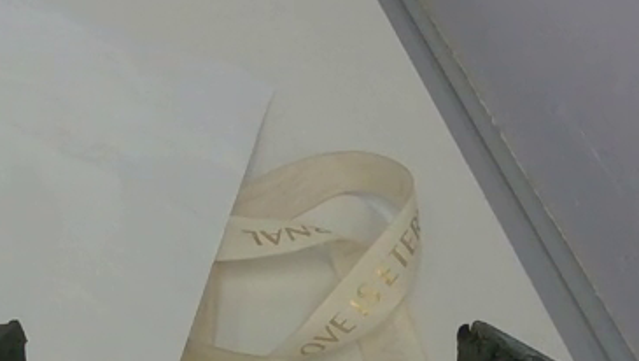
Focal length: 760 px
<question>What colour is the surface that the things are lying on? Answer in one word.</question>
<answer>White</answer>
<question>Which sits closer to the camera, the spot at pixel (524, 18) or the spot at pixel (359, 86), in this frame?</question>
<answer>spot at pixel (359, 86)</answer>
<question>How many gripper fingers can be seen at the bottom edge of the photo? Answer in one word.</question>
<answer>Two</answer>
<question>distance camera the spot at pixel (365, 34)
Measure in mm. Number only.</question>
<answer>464</answer>
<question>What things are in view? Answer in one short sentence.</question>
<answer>There is a cream ribbon with gold lettering, a white sheet partly covering it, and the dark tips of a gripper.</answer>
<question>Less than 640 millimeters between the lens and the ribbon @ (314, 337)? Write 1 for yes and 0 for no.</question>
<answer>1</answer>
